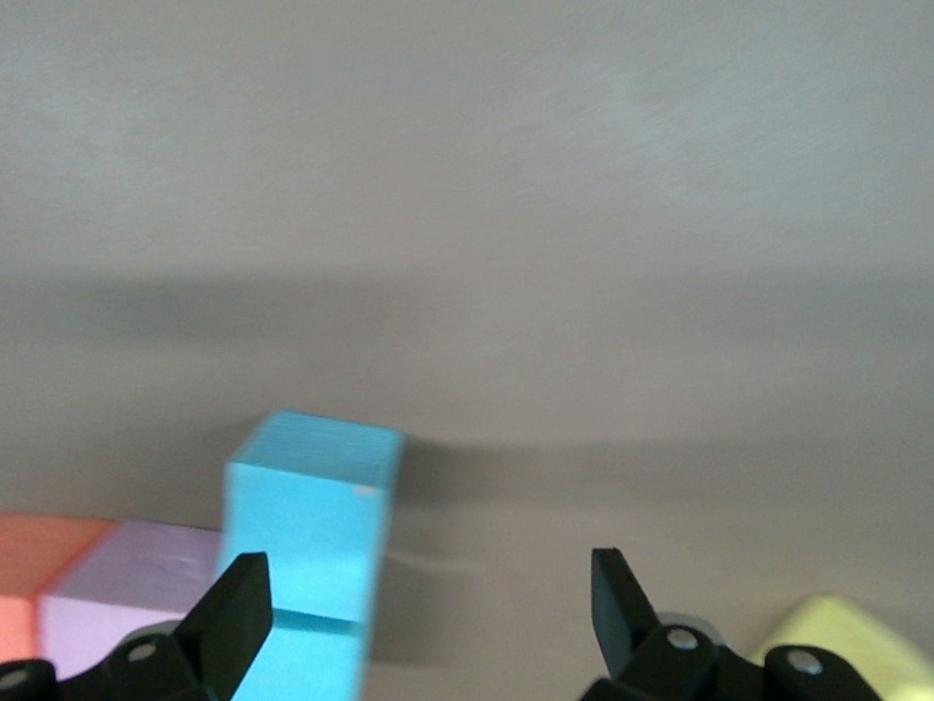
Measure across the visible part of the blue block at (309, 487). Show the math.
Physical size ≈ 8.1 cm
Opposite edges: (288, 609), (322, 418)
Size in the image = sqrt((322 - 288)^2 + (609 - 418)^2) = 194 px
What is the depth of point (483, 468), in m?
0.28
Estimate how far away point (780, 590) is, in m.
0.30
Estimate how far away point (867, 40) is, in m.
0.23
